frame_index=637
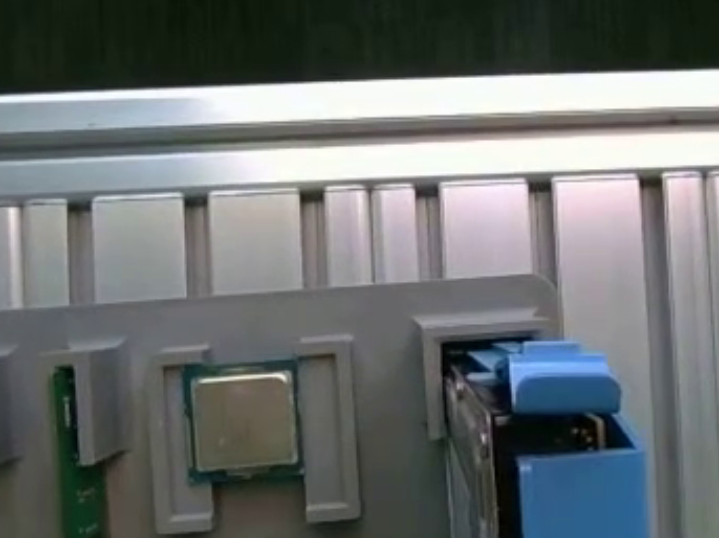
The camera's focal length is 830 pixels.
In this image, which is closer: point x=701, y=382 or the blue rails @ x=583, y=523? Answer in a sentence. That's the blue rails @ x=583, y=523.
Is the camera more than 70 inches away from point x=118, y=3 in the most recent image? No.
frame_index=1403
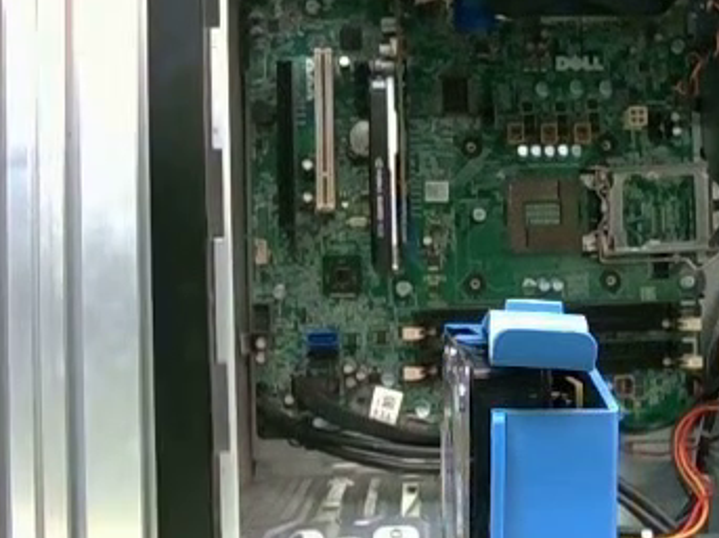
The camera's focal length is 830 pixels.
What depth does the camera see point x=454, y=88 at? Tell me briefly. 17.7 inches from the camera.
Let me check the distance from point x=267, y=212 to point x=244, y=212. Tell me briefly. Around 0.5 inches, point to point.
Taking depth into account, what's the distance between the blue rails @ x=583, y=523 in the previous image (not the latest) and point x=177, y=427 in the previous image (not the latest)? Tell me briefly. Roughly 6.9 inches in a straight line.
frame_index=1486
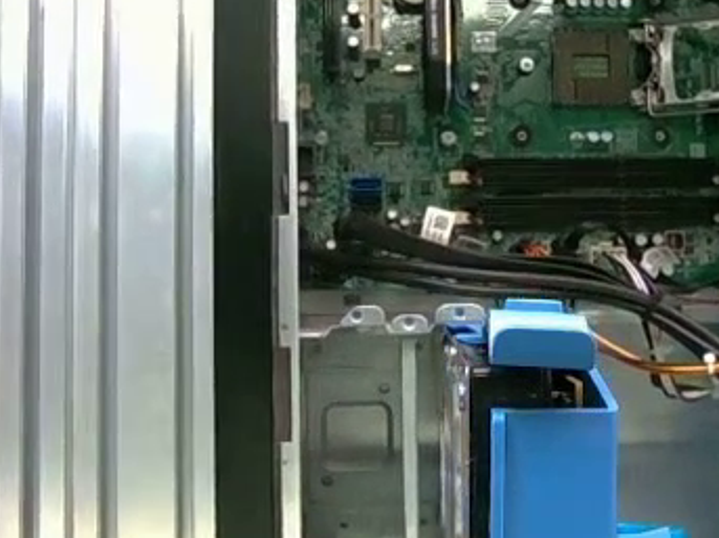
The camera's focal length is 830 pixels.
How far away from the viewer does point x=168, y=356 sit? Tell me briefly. Looks like 17.7 inches.
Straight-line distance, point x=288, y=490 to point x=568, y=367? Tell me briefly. Approximately 6.7 inches.
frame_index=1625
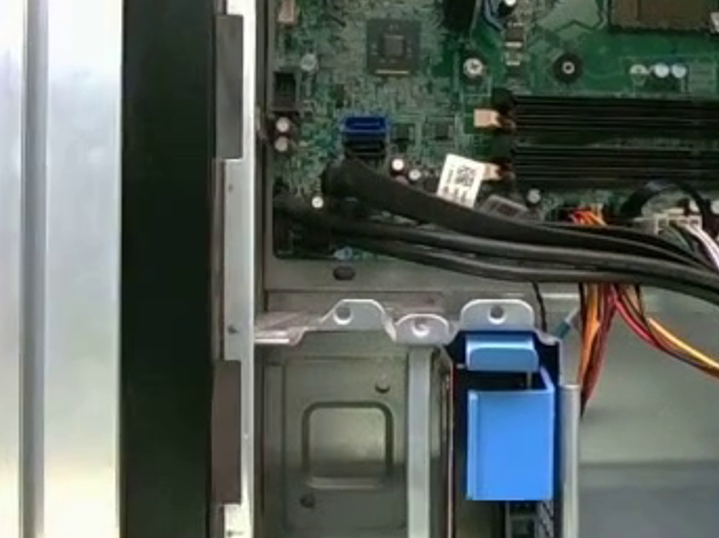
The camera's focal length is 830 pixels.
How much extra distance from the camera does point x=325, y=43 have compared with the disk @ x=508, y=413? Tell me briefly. Something like 5.6 inches.
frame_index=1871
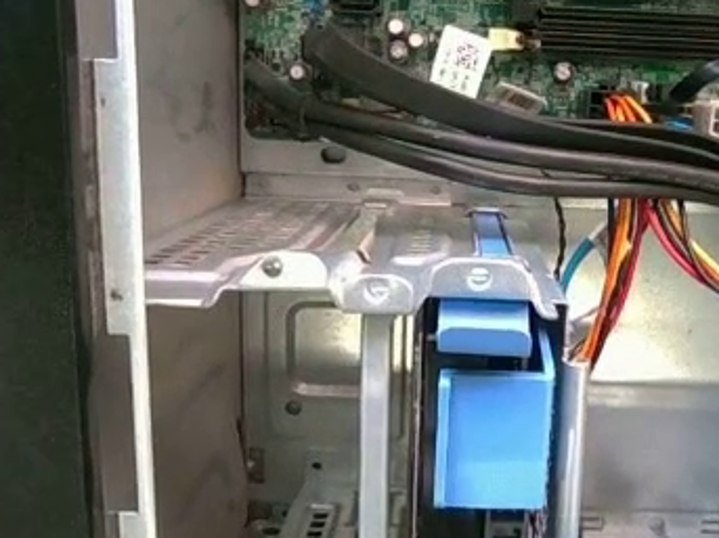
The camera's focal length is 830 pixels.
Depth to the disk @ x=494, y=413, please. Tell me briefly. Approximately 5.9 inches.
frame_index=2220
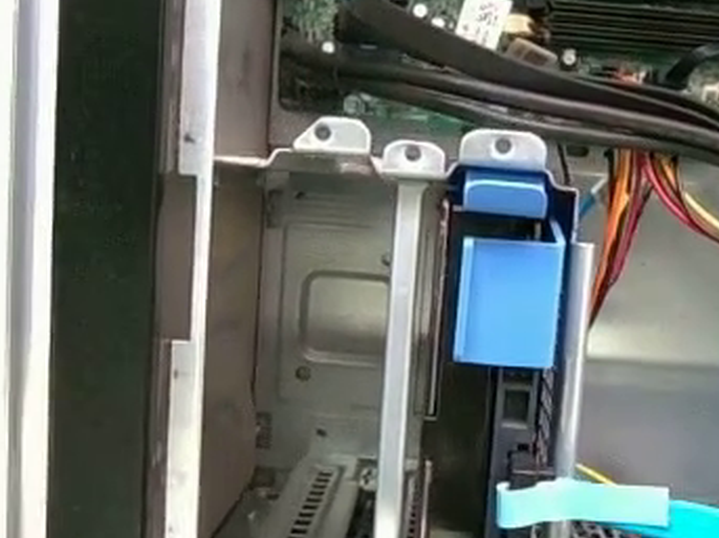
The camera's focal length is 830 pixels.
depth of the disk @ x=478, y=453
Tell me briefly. Depth: 7.0 inches.
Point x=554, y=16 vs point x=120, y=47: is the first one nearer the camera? No.
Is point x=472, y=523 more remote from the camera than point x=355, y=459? No.
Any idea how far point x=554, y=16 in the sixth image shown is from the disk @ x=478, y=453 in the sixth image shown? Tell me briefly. 7.0 inches
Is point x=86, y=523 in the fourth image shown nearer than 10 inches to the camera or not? No.
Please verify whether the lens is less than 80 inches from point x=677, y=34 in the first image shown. Yes.
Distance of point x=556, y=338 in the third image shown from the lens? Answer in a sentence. Point x=556, y=338 in the third image shown sits about 5.1 inches away.
